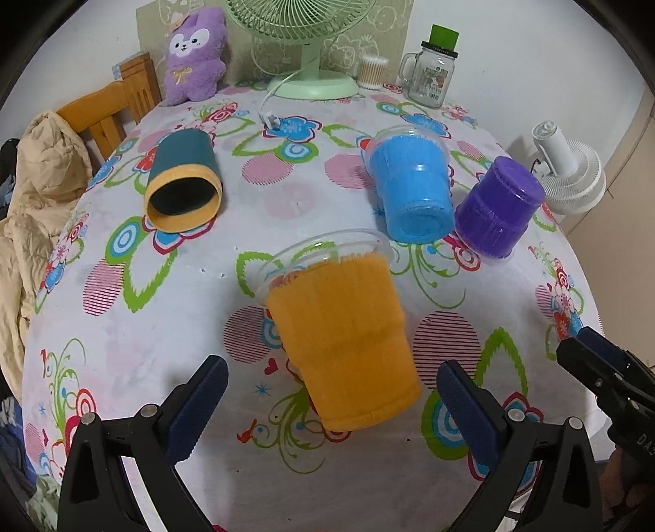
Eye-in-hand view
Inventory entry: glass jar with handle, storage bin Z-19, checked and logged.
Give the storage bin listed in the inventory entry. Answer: Z-19
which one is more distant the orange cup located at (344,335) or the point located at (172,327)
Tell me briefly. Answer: My answer is the point located at (172,327).
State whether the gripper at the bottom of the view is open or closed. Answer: The gripper is open.
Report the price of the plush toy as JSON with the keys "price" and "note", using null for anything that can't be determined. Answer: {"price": null, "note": "The price can't be told from the photo."}
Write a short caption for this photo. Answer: Tabletop with cups and fans
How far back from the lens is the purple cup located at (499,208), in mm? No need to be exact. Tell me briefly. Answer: I'd estimate 160 mm.
